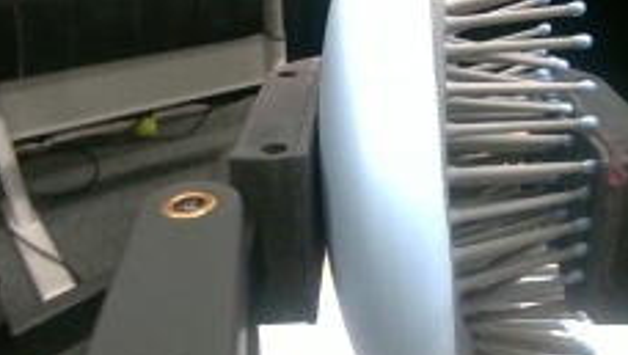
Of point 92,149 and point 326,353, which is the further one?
point 92,149

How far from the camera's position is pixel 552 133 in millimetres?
96

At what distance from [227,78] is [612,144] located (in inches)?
70.04

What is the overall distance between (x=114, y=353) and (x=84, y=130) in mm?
2186

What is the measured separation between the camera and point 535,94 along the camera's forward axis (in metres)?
0.10

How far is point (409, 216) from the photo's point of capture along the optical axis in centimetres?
7.7

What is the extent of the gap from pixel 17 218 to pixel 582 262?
171.1 cm

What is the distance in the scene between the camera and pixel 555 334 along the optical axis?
3.85 inches

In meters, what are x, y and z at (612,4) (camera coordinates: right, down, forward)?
(0.675, -0.393, 1.257)

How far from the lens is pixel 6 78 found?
1.57 metres

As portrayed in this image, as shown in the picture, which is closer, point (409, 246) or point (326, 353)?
point (409, 246)

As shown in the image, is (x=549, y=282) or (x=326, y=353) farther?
(x=326, y=353)

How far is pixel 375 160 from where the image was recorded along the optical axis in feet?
0.26

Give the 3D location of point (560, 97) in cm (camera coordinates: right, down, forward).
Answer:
(4.4, -1.4, 10.2)

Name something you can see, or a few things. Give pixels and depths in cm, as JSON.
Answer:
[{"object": "hairbrush", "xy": [378, 235], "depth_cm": 7.8}]

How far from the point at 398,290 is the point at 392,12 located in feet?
0.13

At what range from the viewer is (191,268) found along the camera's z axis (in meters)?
0.07

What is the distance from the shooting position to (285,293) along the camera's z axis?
0.295ft
